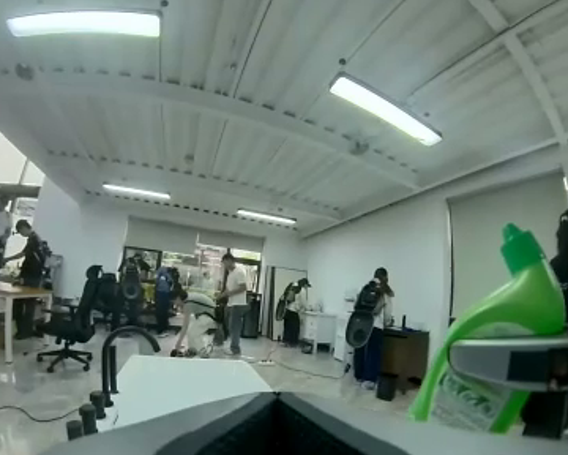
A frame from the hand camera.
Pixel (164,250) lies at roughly 4.82 metres from the camera.
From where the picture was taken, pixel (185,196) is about 4.78 metres away.
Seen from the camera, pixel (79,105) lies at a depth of 2.25 metres.
